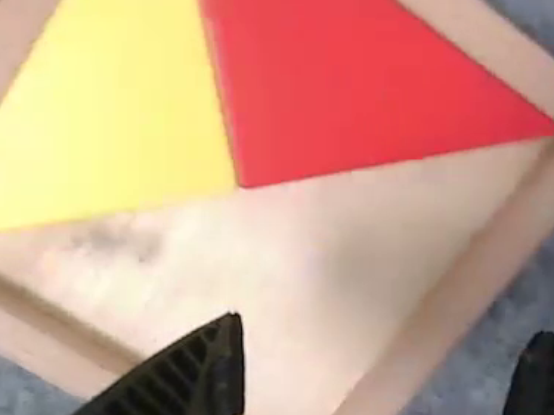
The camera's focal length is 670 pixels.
From the viewpoint of this photo, the yellow triangle at column 102, row 127 is 147 mm away.
Point column 229, row 352 has a depth from the camera of 118 mm.
Measured point to point, point column 229, row 352 and the yellow triangle at column 102, row 127 are 60 mm apart.
Point column 127, row 338 lies at a distance from point column 303, row 102 of about 72 mm.
